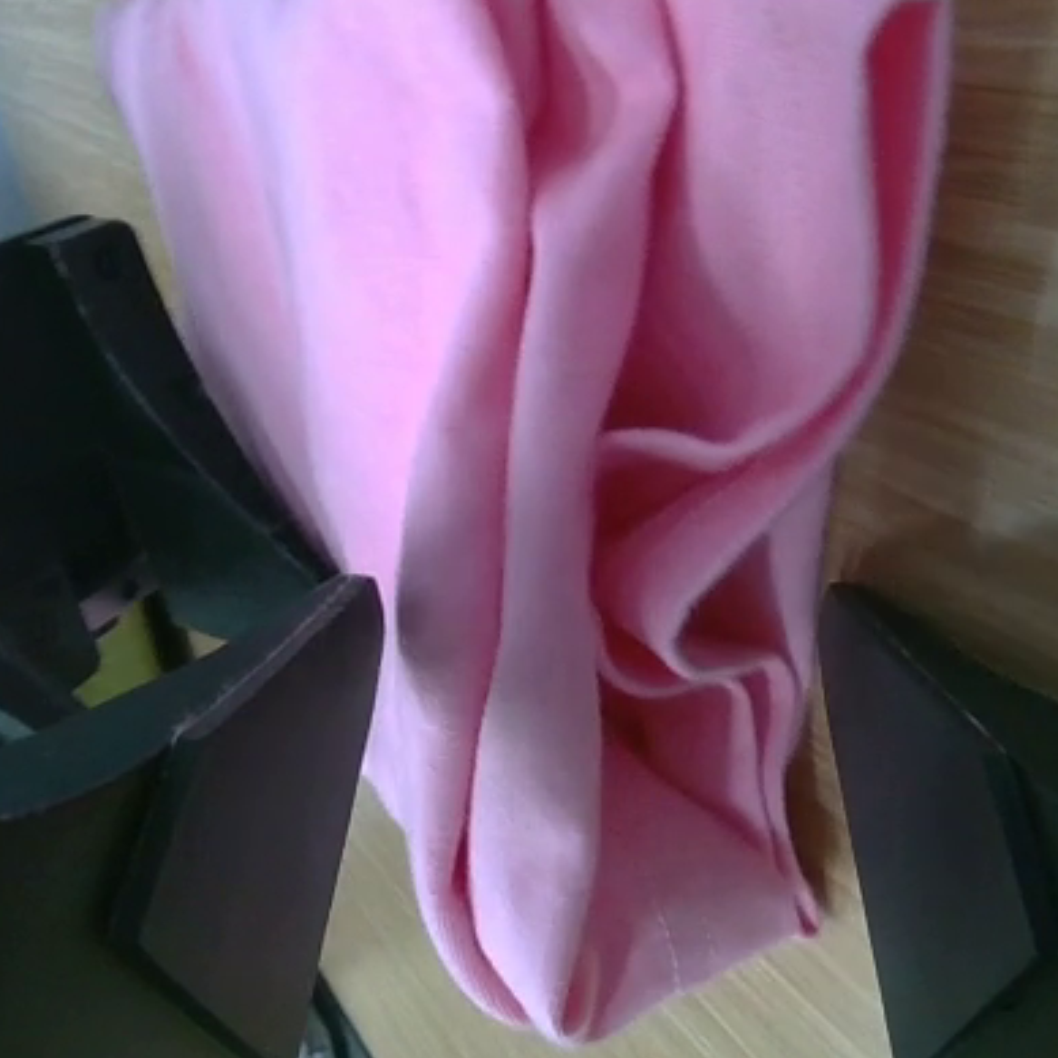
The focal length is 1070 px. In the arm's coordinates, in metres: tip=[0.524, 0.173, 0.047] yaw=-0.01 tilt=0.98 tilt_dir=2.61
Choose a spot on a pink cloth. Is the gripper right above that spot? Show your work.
Pink cloth: pixel (537, 129)
Where the gripper would land: (596, 598)
Gap right in the picture ≈ -0.006 m
Gap up in the picture ≈ 0.063 m
Picture right, in the arm's axes = (cos(yaw), sin(yaw)) = (cos(-0.01), sin(-0.01)) = (1.000, -0.010)
Picture up, in the arm's axes = (-sin(yaw), cos(yaw)) = (0.010, 1.000)
Move = gap right × picture right + gap up × picture up = -0.006 × (1.000, -0.010) + 0.063 × (0.010, 1.000) = (-0.005, 0.063) m
New position = tip + move = (0.524, 0.173) + (-0.005, 0.063) = (0.519, 0.236) m
Length of the move = √((-0.005)² + 0.063²) = 0.063 m
Lined up (within 0.02 m)? 0.063 ≥ 0.02, so no
